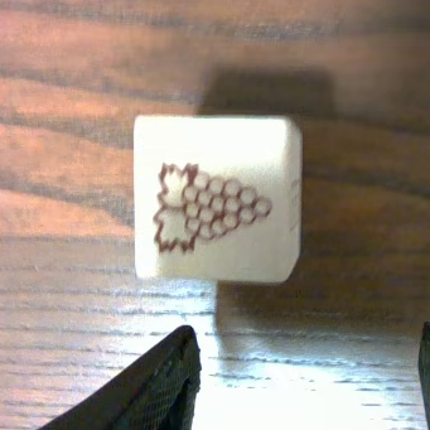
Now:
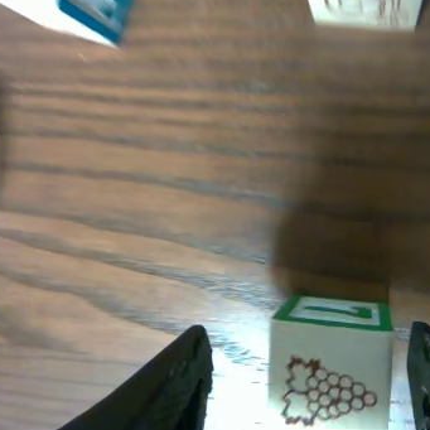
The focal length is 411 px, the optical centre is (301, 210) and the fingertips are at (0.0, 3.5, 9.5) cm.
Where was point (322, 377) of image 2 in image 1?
[201, 186]
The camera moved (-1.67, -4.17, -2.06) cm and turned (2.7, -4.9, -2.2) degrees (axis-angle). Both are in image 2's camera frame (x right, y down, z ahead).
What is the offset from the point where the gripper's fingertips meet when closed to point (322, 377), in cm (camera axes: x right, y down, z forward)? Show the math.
In image 1: (201, 186)
Lens distortion: small
Corrected for the turn = (201, 186) rotated by (-2.7, 4.9, 2.2) degrees = (238, 203)
Shift in y = 203 - 377 = -174 px
Pixels from centre = 203 - 210 = -7 px
Depth = (focal length × move down - pixels from centre × move ahead) / shift = (411 × (-4.17) - (-7) × (-2.06)) / (-174) = (-1713.87 - 14.42) / (-174) = -1728.29 / (-174) = 9.9 cm
Right of the camera = (x - centre x) × depth / focal length = (322 - 301) × 9.9 / 411 = 0.5 cm
Down from the camera = (y - centre y) × depth / focal length = (377 - 210) × 9.9 / 411 = 4.0 cm
Offset = (right, down, depth) - fingertips = (0.5, 4.0, 9.9) - (0.0, 3.5, 9.5) = (0.5, 0.5, 0.4) cm
Between the fingers? yes
